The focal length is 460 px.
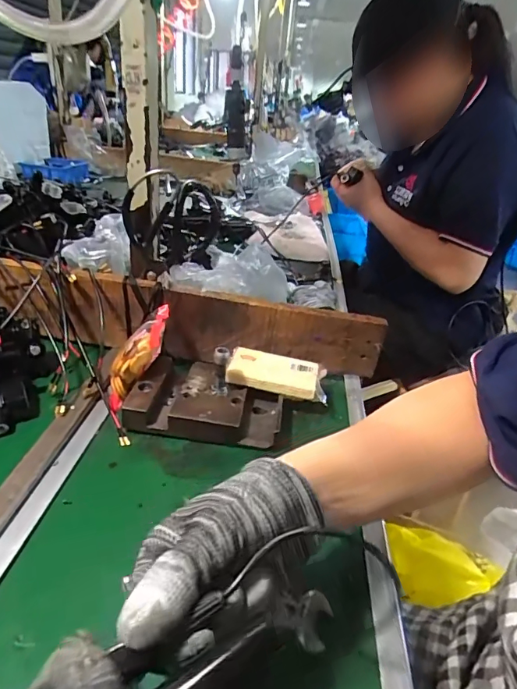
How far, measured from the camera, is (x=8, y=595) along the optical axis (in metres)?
0.310

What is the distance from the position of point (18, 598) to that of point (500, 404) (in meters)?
0.334

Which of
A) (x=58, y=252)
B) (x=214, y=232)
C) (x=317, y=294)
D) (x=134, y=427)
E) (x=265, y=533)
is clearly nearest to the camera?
(x=265, y=533)

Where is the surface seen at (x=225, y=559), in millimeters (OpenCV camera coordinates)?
(-15, 101, 220)

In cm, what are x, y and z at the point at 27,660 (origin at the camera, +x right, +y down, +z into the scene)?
(-13.3, 18.2, 27.4)

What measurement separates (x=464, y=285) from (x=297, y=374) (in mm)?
437

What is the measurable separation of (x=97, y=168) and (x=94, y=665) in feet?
5.200

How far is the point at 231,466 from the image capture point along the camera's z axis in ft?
1.367

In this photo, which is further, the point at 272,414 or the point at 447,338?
the point at 447,338

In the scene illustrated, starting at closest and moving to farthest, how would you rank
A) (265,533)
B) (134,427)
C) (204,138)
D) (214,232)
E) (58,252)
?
(265,533) < (134,427) < (58,252) < (214,232) < (204,138)

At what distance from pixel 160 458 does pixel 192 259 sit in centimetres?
22.2

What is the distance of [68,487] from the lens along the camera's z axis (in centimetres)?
38.4

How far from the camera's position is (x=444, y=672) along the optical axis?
34.2cm

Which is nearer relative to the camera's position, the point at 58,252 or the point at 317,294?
the point at 58,252

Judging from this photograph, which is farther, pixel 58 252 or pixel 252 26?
pixel 252 26

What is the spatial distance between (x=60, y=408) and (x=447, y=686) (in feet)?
1.274

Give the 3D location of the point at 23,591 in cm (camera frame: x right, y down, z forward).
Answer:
(-15.6, 16.4, 31.5)

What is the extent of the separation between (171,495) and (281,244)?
2.375 feet

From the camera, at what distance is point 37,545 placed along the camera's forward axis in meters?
0.342

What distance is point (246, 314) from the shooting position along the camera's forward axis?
522 mm

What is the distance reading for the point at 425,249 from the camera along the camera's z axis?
0.793 meters

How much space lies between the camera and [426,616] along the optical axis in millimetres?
407

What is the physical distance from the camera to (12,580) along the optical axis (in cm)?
31.8
